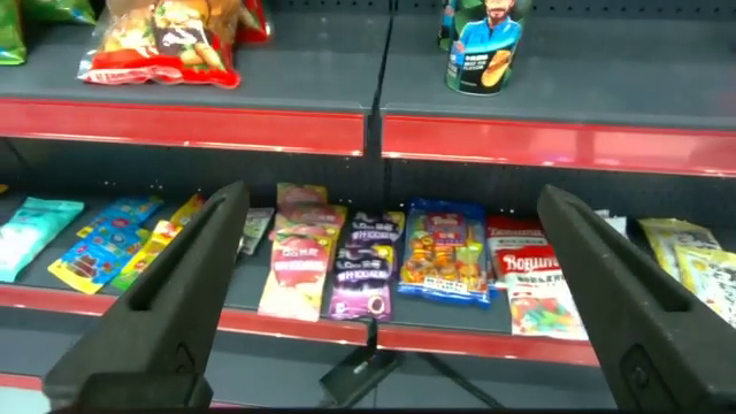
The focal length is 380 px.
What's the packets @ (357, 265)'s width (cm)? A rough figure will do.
12
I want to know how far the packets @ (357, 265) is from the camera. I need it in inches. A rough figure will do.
28
